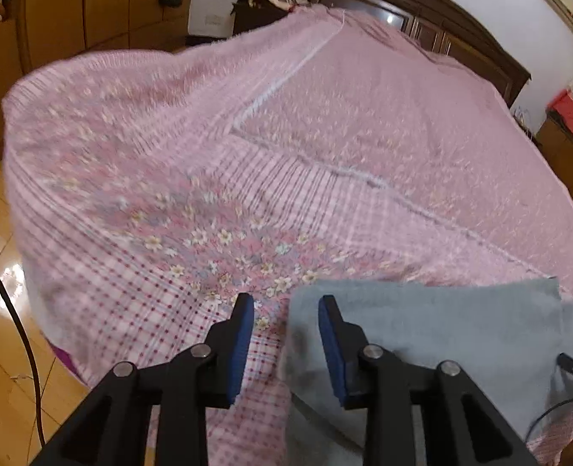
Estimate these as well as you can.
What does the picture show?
A bed with a pink floral cover and a piece of grey-green cloth lying on it, with dark gripper fingers in the foreground.
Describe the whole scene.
A bed with a pink and white floral cover fills most of the view, and a plain grey-green cloth lies on it towards the lower right. Dark gripper fingers reach in from the bottom edge. Tan floor shows at the lower left, with brown wooden furniture in the background.
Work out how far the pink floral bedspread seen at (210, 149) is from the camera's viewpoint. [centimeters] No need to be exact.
It's about 21 cm away.
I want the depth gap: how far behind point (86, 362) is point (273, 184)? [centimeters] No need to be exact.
Point (273, 184) is farther by 11 cm.
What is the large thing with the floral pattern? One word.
Bedspread
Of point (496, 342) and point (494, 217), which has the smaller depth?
Point (496, 342) is in front.
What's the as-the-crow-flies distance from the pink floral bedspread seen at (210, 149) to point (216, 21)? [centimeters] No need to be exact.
My estimate is 236 cm.
